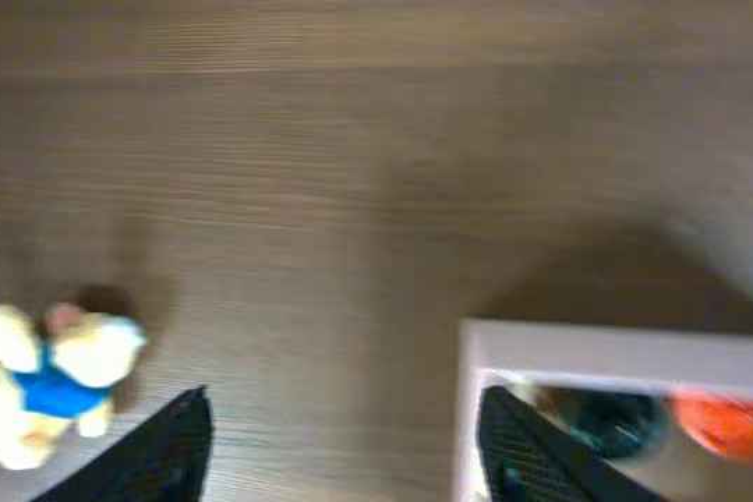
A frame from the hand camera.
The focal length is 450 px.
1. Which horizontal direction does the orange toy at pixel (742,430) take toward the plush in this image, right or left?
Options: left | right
left
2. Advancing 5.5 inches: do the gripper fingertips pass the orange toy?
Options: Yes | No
Yes
